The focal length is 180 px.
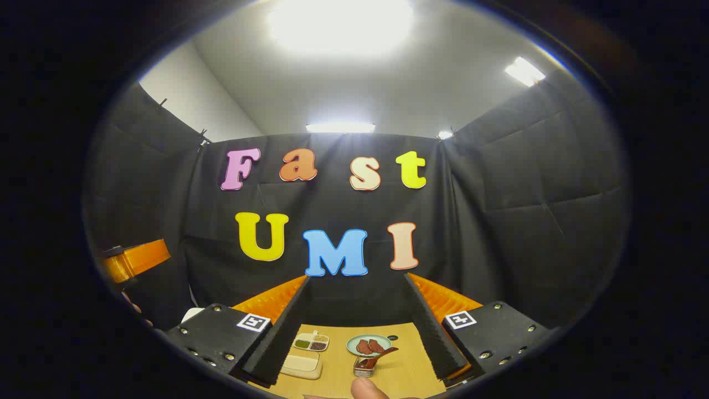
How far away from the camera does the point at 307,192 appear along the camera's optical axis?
995 mm

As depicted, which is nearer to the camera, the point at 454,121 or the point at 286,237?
the point at 286,237

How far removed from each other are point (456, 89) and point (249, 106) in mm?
3209

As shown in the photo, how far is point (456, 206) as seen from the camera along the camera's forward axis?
0.94m

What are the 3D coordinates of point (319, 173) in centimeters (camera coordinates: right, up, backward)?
(-21.4, 19.7, -103.9)

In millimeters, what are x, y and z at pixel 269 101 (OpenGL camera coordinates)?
(-1337, 1785, -2100)

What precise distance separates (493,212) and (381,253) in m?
0.65

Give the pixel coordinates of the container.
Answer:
(301,364)

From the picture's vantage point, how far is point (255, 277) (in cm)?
83.3

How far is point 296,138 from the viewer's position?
107.9 centimetres

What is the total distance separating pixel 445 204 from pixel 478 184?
266 millimetres

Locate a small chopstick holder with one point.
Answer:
(364, 367)

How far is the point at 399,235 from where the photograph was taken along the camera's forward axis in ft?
3.22

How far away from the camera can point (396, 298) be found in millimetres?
891

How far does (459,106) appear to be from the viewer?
6.967 ft

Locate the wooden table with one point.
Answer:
(399,371)

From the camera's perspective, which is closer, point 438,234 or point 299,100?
point 438,234

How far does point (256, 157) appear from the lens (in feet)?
3.21

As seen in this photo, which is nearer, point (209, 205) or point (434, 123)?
point (209, 205)

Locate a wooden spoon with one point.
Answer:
(382, 354)

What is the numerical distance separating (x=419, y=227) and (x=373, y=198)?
33.7 centimetres
